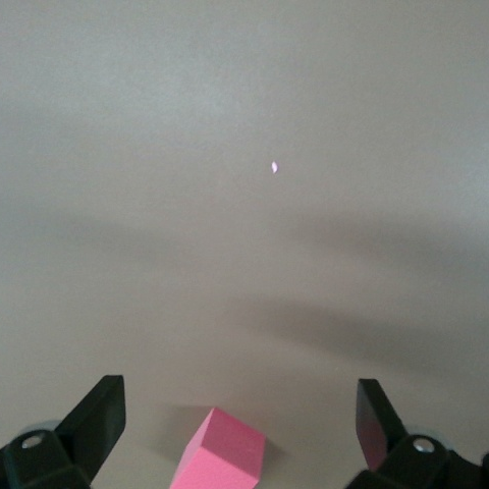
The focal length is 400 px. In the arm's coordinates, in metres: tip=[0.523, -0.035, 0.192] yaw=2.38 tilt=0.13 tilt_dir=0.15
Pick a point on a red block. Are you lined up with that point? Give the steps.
Red block: at (223, 455)
Going straight down, the gripper lands at: (271, 276)
Offset right in the image ≈ -0.041 m
Offset up in the image ≈ -0.151 m
Image right, in the arm's axes = (cos(yaw), sin(yaw)) = (cos(2.38), sin(2.38)) = (-0.724, 0.690)
Image up, in the arm's axes = (-sin(yaw), cos(yaw)) = (-0.690, -0.724)
Move = offset right × image right + offset up × image up = -0.041 × (-0.724, 0.690) + (-0.151) × (-0.690, -0.724) = (0.134, 0.081) m
Target = tip + move = (0.523, -0.035) + (0.134, 0.081) = (0.657, 0.046) m
Distance to move = √(0.134² + 0.081²) = 0.157 m
Lined up (within 0.02 m)? 0.157 ≥ 0.02, so no
